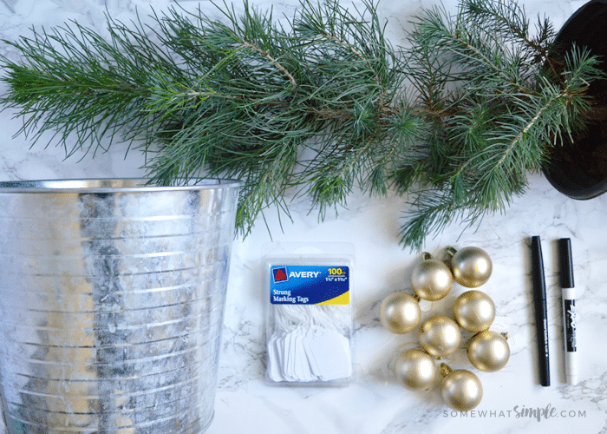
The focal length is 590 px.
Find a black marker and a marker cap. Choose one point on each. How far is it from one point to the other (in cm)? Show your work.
Black marker: pixel (540, 309), depth ≈ 54.1 cm
Marker cap: pixel (565, 263), depth ≈ 54.3 cm
Offset across the image ≈ 4.9 cm
Depth offset = 54.3 − 54.1 = 0.2 cm
Distance = √(offset across the image² + depth offset²) = √(4.9² + 0.2²) = 4.9 cm
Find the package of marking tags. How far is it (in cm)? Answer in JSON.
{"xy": [309, 312], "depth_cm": 54.5}
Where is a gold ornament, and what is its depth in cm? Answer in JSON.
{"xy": [431, 279], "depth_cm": 52.2}
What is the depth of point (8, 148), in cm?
56.5
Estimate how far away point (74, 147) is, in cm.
55.4
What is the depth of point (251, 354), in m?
0.558
